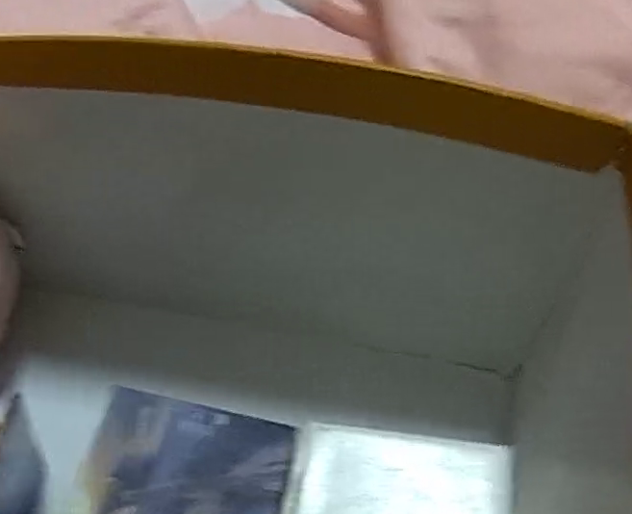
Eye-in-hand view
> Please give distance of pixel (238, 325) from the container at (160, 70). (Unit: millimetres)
102 mm
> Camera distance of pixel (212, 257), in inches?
8.8 in
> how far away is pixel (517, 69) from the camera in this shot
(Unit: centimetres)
30.1 cm
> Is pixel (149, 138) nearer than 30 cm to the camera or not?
yes
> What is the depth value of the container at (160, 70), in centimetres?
17.3 cm
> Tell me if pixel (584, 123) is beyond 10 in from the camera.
no
